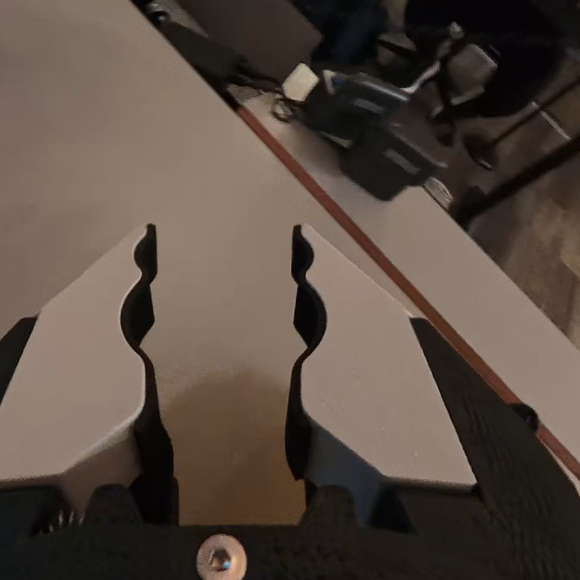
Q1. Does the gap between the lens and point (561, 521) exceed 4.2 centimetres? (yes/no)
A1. yes

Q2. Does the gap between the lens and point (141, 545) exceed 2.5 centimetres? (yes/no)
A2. yes

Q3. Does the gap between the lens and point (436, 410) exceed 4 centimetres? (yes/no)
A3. yes

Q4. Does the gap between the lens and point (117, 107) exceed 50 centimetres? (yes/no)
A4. no

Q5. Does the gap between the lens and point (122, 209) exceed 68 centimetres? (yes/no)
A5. no

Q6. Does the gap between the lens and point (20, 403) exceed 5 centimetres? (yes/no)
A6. yes

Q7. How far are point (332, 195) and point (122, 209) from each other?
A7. about 24 centimetres

